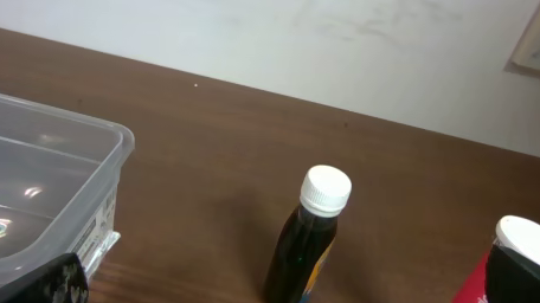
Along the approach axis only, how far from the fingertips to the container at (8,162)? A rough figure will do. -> 18 cm
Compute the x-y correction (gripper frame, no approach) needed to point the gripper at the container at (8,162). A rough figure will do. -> 20 cm left, 7 cm down
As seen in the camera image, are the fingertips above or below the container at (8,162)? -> below
